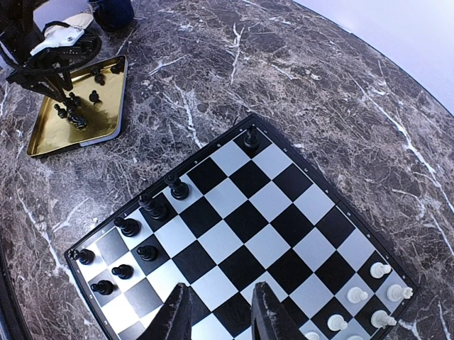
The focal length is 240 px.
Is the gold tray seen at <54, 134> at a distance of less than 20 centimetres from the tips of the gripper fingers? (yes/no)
no
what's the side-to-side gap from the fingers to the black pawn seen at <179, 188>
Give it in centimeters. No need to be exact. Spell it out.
four centimetres left
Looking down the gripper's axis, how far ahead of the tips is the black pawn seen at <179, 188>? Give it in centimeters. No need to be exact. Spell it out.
fifteen centimetres
